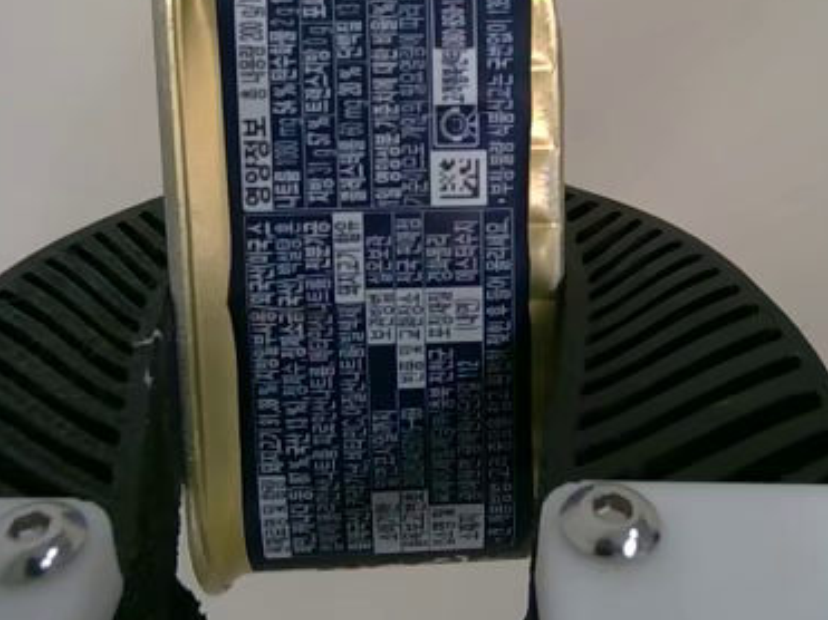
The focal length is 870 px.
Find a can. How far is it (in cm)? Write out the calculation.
Pixel: (373, 239)
Edges: (170, 245), (562, 223)
Size in pixels = sqrt((562 - 170)^2 + (245 - 223)^2) = 393 px
Actual size ≈ 4.7 cm
Distance from the camera = focal length * actual size / size in pixels = 870 * 4.7 / 393 = 10.4 cm
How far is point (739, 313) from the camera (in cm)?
10.2
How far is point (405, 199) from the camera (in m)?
0.104
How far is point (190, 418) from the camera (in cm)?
10.5
